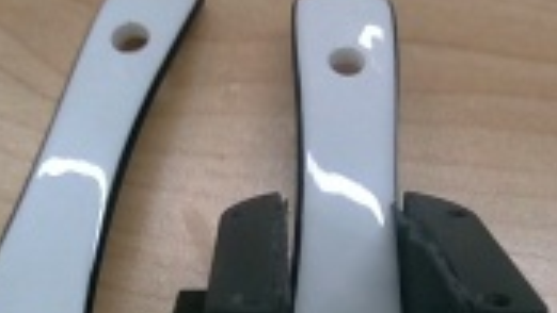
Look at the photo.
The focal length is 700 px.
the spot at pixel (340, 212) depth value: 0.092 m
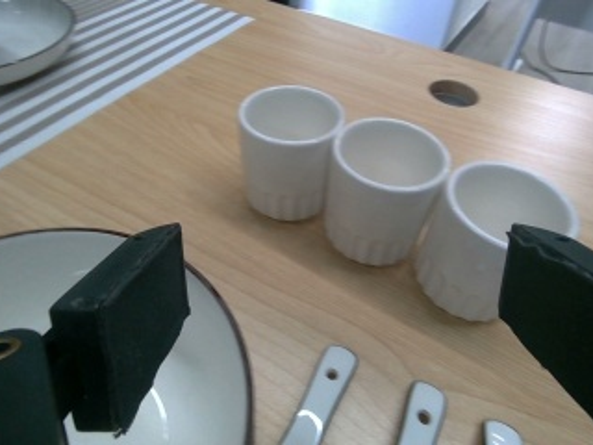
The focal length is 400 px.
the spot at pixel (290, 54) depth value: 0.429 m
